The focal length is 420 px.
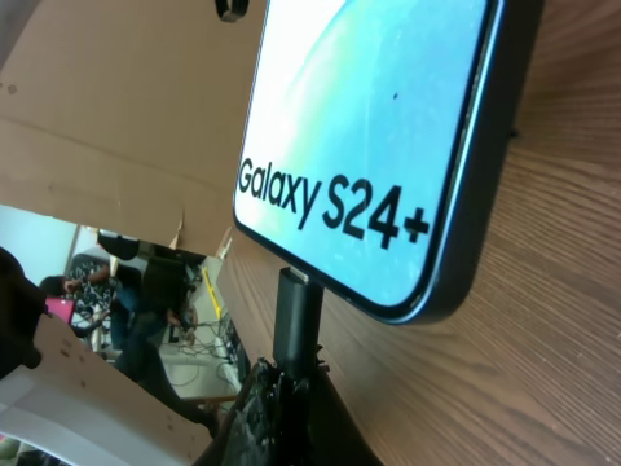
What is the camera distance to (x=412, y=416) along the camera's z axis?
1.241 ft

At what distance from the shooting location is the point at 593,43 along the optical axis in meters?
0.321

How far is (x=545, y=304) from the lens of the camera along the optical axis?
30.3cm

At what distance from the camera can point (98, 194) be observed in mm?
759

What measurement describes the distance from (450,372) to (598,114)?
227 mm

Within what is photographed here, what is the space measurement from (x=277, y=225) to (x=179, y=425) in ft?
1.008

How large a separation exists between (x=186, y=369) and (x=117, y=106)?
9.683ft

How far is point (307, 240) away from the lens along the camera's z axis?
0.237ft

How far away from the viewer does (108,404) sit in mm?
273

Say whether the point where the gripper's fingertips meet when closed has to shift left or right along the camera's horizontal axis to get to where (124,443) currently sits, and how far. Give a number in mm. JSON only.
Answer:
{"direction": "left", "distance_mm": 125}

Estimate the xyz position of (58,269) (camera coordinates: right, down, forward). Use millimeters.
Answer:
(-2146, 315, 3507)

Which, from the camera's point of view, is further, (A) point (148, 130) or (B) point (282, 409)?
(A) point (148, 130)

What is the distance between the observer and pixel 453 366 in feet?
1.163

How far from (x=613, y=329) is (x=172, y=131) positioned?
0.726m

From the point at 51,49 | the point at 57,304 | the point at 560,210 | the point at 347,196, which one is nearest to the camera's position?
the point at 347,196

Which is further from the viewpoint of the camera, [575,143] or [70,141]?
[70,141]

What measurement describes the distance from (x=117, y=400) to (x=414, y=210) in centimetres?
29.6

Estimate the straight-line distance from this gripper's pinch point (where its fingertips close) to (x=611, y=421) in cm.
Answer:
25.3

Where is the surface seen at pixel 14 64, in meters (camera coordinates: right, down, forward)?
(-0.470, -0.268, 0.648)

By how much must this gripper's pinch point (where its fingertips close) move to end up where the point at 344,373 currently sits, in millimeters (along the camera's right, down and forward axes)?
(41, 123, 377)

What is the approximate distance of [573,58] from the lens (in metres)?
0.332

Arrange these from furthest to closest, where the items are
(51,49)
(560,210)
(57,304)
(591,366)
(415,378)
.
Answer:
(57,304), (51,49), (415,378), (560,210), (591,366)

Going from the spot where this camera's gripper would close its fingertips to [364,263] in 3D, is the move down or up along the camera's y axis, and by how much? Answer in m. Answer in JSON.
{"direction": "up", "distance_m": 0.030}

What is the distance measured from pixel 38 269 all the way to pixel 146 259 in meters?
0.915

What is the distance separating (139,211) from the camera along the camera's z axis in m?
0.799

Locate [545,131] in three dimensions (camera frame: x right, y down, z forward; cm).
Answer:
(18.7, -8.1, 33.7)

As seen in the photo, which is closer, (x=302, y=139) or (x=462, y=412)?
(x=302, y=139)
